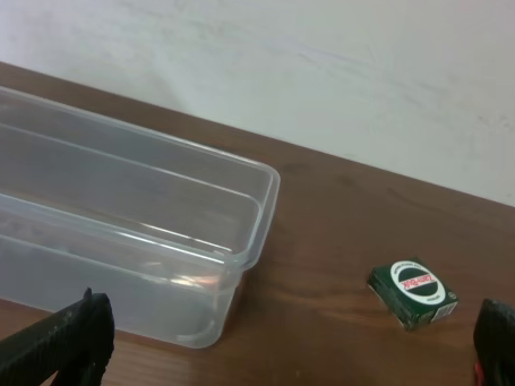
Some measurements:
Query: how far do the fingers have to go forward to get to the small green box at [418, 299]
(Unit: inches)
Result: 7.6 in.
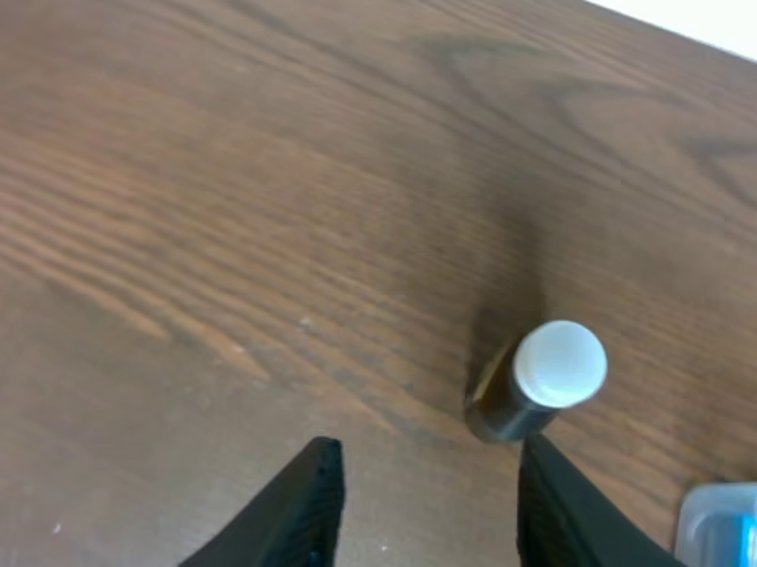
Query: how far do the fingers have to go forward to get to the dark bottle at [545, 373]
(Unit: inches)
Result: 3.2 in.
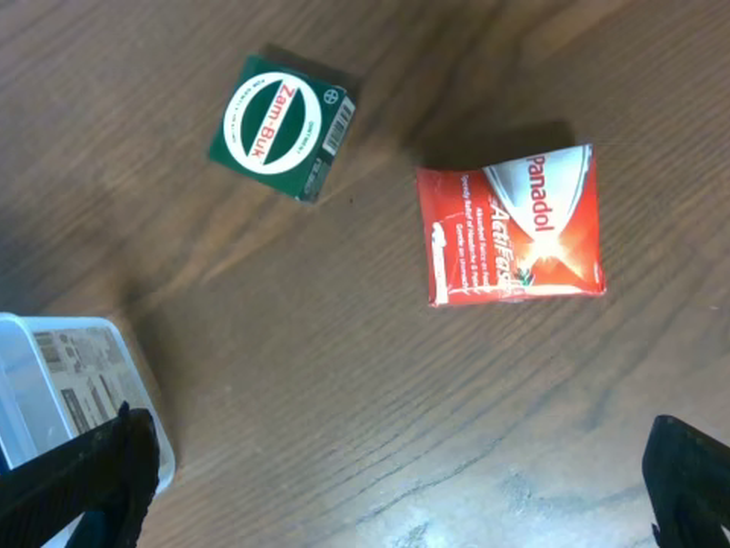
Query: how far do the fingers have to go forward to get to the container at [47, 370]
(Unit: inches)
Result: 5.0 in.
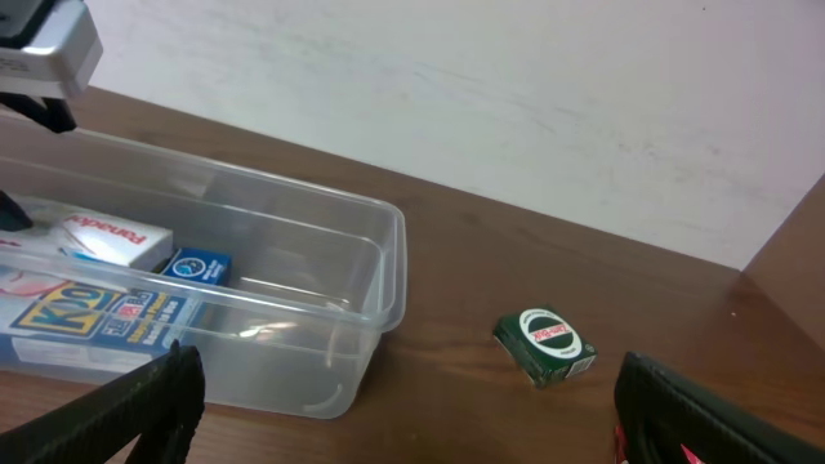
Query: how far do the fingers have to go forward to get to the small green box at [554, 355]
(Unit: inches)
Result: 7.5 in.
